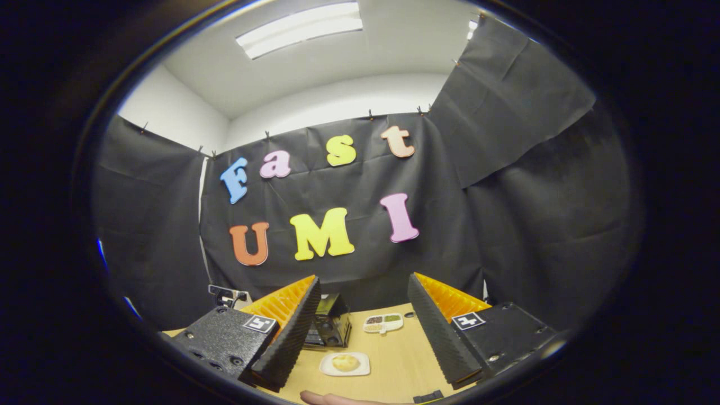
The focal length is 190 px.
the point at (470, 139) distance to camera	80.9 centimeters.
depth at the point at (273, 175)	111.8 centimeters.
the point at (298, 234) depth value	100.6 centimeters.
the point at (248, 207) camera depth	105.7 centimeters.
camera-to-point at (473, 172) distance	85.4 centimeters.
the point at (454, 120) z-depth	90.3 centimeters.
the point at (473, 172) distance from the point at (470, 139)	21.9 centimeters.
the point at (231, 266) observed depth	93.4 centimeters.
